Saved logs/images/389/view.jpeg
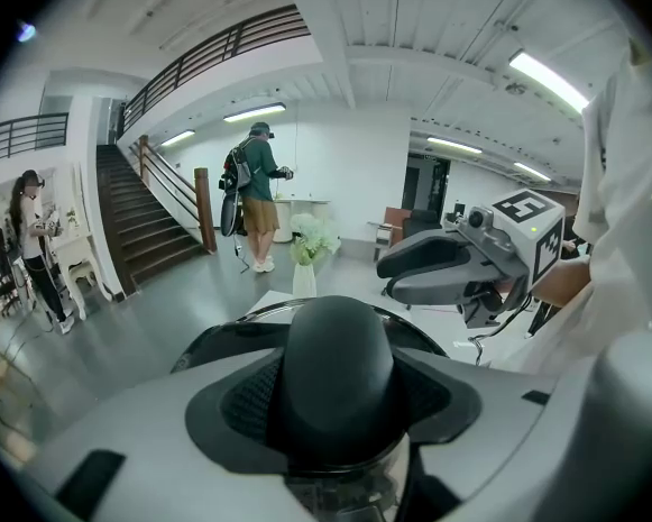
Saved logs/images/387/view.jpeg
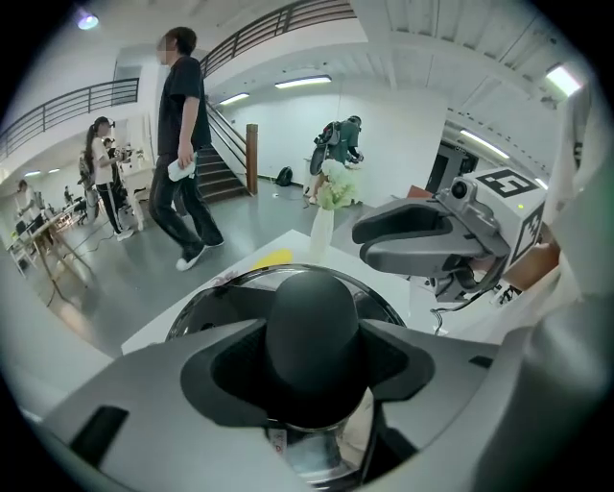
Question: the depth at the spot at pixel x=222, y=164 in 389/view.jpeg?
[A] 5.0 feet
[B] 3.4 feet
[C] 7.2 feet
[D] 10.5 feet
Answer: D

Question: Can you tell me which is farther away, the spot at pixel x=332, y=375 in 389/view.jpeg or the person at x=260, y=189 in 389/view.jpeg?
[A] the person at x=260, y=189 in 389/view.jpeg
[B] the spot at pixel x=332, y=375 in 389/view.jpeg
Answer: A

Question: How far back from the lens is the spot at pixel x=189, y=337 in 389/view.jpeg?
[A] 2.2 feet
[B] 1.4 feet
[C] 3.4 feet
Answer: C

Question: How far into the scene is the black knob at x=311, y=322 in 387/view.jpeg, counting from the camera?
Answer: 0.3 feet.

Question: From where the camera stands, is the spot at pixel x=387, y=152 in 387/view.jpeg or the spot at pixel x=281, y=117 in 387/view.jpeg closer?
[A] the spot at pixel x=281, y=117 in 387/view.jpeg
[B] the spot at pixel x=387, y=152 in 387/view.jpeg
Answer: B

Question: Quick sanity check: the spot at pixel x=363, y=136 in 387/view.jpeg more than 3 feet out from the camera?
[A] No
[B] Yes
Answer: B

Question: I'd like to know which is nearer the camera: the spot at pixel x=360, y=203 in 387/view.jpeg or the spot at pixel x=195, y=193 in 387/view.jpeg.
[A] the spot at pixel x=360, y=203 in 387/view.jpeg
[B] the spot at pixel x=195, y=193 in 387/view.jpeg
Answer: B

